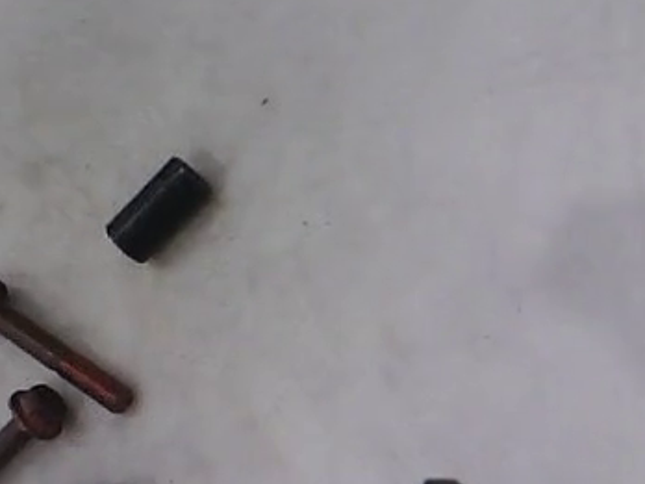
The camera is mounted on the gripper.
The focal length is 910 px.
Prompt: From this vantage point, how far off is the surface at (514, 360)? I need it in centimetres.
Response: 25.8 centimetres

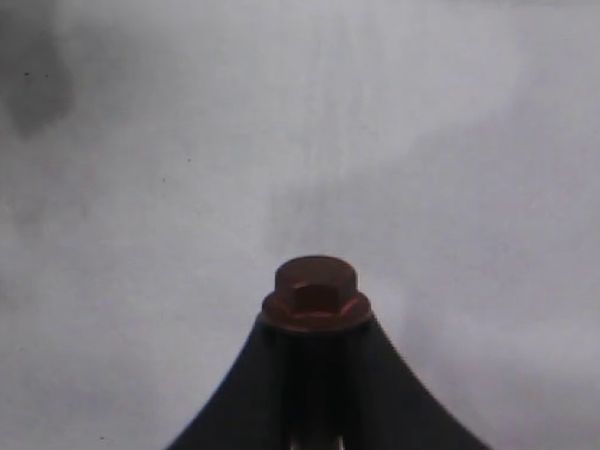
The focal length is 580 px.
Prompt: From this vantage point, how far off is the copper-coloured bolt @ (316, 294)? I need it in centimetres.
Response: 10.1 centimetres

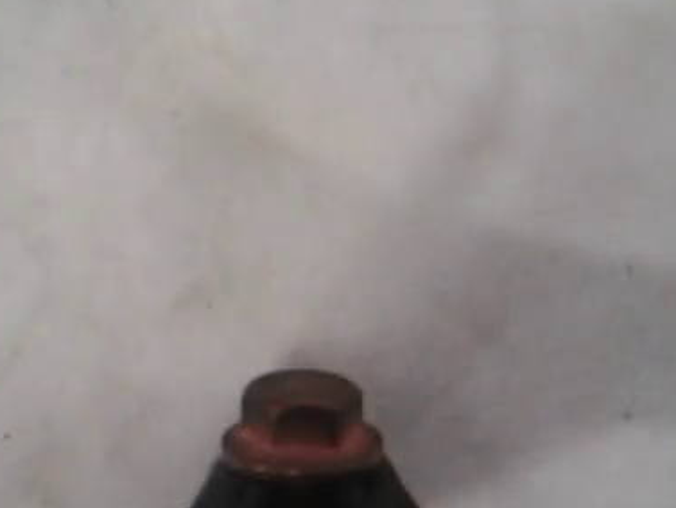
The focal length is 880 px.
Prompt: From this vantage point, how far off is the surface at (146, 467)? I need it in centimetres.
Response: 11.9 centimetres

